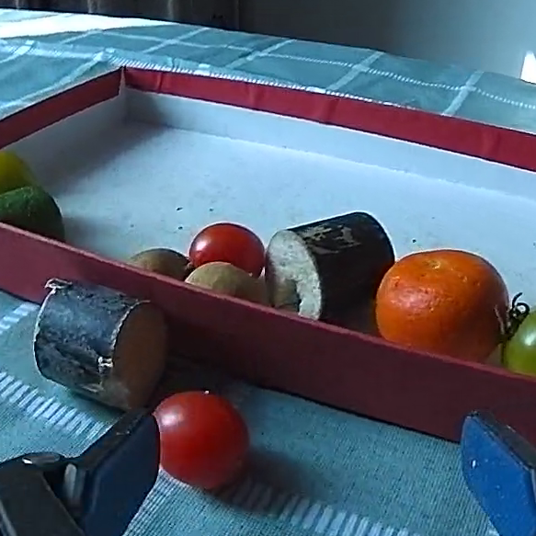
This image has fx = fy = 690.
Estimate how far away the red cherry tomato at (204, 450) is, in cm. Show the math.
Real size ~ 2.6 cm
Edge pixels: (196, 391), (210, 490)
Size in pixels = sqrt((210 - 196)**2 + (490 - 391)**2) = 100 px
Distance from the camera = focal length * real size / size in pixels = 690 * 2.6 / 100 = 17.9 cm
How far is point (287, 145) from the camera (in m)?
0.374
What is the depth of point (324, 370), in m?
0.197
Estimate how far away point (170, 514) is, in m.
0.169
